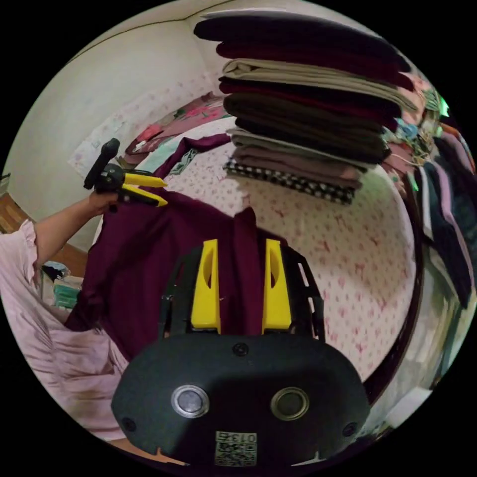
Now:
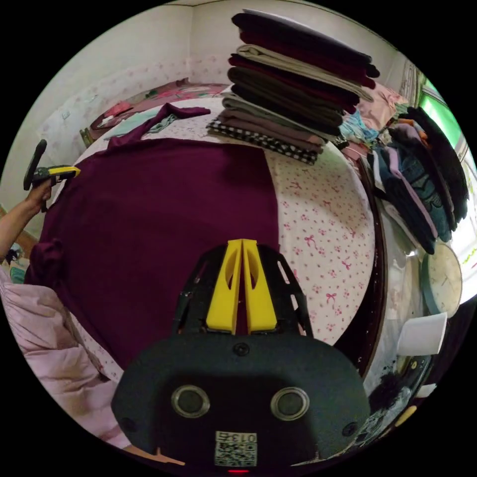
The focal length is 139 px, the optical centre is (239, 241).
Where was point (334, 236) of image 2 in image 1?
[358, 315]
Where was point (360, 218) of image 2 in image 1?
[399, 278]
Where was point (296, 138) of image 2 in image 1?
[326, 174]
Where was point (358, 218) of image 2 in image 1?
[396, 280]
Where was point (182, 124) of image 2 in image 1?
[203, 161]
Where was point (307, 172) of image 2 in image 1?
[341, 220]
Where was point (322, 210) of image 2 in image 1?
[351, 280]
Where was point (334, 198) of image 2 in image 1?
[371, 256]
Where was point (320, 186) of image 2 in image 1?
[355, 240]
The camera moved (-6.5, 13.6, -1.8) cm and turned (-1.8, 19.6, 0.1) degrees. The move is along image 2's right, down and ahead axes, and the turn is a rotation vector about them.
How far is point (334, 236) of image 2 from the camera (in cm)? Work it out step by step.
Same point in image 1: (358, 315)
Lens distortion: too large to triangulate
Depth by eye ≈ 25.9 cm
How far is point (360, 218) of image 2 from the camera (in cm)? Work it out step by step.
Same point in image 1: (399, 278)
Lens distortion: too large to triangulate
Depth by eye ≈ 29.5 cm
